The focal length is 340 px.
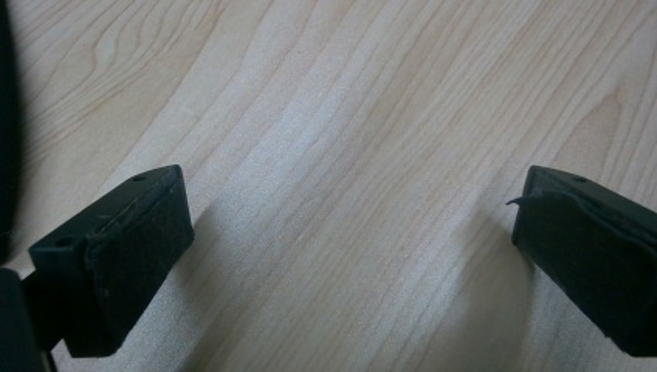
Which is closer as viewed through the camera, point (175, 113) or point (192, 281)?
point (192, 281)

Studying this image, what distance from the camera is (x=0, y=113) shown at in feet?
0.35

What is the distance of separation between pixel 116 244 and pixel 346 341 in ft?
0.19

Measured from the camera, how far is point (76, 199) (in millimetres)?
101

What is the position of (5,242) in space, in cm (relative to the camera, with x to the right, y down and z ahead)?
(-9.2, 1.6, 9.5)

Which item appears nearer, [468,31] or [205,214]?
[205,214]

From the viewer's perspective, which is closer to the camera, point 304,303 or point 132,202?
point 132,202

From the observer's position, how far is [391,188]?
10.2 centimetres

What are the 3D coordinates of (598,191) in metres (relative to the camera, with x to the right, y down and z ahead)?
(0.056, 0.001, 0.070)

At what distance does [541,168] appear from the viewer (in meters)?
0.08

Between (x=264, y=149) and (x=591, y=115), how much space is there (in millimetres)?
110

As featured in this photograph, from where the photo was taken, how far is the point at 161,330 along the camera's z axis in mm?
87

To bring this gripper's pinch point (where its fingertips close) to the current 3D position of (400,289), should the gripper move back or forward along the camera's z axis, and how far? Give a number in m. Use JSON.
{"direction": "back", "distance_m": 0.020}

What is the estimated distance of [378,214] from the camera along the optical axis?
0.325ft

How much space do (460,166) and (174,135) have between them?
9.2cm

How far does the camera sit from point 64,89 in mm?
117

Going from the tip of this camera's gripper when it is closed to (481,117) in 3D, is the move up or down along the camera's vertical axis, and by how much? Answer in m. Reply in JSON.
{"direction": "up", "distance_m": 0.025}

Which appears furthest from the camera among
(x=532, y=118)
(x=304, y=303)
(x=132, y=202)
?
(x=532, y=118)

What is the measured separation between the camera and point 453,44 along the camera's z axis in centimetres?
12.4

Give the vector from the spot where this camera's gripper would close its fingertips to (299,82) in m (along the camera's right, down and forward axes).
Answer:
(-0.020, -0.038, 0.005)

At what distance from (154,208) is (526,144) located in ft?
0.36

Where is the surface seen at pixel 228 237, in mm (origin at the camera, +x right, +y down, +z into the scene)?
(-29, 15, 97)

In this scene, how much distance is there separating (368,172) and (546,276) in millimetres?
57

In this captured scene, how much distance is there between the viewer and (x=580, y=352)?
8.5cm

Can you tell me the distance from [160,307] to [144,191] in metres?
0.04

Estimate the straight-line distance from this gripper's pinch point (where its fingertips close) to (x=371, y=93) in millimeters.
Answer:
34

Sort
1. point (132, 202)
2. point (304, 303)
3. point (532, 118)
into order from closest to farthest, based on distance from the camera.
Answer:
point (132, 202)
point (304, 303)
point (532, 118)
